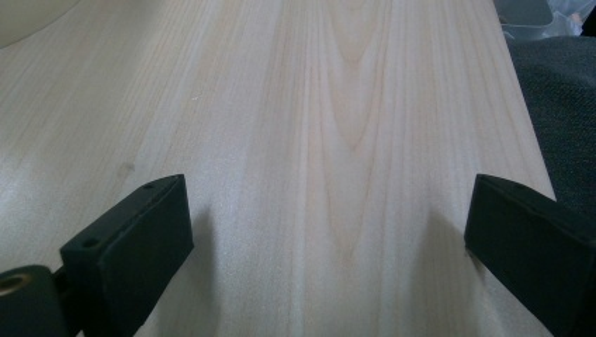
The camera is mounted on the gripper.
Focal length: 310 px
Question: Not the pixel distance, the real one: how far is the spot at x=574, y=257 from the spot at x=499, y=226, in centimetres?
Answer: I'd say 1.7 centimetres.

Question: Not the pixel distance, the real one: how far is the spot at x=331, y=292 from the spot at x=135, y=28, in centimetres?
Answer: I'd say 14.6 centimetres.

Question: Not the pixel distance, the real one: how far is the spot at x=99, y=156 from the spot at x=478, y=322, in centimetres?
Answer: I'd say 13.7 centimetres.

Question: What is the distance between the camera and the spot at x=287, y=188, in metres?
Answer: 0.107 metres.

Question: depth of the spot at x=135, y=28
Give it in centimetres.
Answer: 14.5 centimetres or so.

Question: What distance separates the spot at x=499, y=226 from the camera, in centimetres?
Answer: 7.6 centimetres from the camera.

